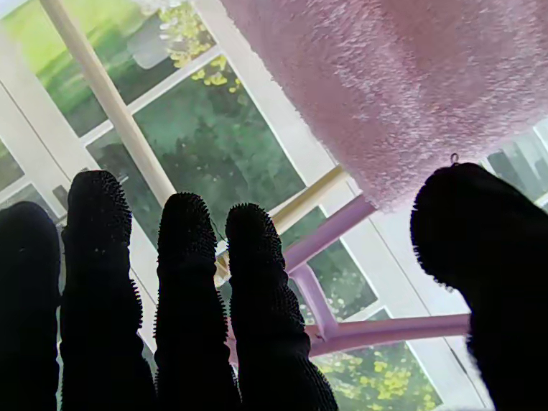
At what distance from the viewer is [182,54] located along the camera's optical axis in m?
0.49

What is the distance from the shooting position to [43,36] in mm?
452

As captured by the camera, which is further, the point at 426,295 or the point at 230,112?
the point at 426,295

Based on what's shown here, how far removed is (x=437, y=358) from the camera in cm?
60.6

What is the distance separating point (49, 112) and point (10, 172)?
9.5 centimetres

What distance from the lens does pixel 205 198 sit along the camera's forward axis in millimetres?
528

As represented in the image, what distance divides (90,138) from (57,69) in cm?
9.5

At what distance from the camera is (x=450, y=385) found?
61.6 cm

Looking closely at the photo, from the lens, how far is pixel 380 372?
589 millimetres

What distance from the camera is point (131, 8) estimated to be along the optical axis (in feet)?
1.54

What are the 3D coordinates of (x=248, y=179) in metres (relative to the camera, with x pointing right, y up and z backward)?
(-0.036, 0.036, -0.539)

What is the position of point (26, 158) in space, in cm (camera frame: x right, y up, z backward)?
(-32.5, 6.2, -47.2)

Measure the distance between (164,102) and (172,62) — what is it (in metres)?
0.05

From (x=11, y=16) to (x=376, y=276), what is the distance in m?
0.60

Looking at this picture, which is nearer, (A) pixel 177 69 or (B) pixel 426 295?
(A) pixel 177 69

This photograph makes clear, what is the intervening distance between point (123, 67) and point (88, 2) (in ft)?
0.29

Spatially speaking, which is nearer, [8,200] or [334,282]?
[8,200]

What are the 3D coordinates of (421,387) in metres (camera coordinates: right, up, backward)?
(0.207, -0.262, -0.604)

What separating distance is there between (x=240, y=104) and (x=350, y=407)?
0.45 m

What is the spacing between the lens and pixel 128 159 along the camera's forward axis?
19.76 inches

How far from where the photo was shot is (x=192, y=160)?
51.9cm
